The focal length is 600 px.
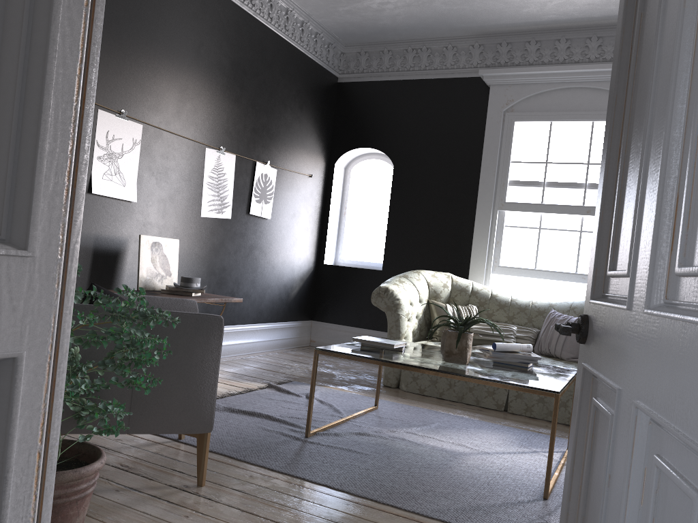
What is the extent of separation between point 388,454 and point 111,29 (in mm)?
3751

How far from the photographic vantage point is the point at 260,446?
3456 mm

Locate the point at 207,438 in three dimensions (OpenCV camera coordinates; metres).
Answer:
(-0.65, 0.76, 2.78)

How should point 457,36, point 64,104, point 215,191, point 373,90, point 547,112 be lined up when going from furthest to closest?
point 373,90
point 457,36
point 547,112
point 215,191
point 64,104

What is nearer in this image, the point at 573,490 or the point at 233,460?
the point at 573,490

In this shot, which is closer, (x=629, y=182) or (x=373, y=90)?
(x=629, y=182)

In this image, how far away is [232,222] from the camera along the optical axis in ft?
20.4

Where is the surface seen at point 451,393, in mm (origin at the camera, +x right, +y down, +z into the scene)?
(908, 1066, 5347)

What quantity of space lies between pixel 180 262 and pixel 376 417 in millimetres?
2405

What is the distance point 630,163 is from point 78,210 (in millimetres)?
1192

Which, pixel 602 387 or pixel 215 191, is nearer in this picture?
pixel 602 387

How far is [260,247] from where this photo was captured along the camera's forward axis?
6.71m

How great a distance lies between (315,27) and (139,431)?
575cm

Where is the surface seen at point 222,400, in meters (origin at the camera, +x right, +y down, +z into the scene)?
(-0.93, 0.93, 4.42)

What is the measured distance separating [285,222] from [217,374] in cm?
450

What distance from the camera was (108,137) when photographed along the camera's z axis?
15.5ft

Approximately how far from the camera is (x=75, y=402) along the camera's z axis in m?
2.54

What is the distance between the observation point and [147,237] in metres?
4.81

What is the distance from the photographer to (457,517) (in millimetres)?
2746

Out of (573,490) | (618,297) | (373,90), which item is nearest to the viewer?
(618,297)

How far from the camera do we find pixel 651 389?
101 centimetres

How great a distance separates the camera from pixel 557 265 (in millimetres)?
6582

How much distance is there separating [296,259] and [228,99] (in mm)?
2194
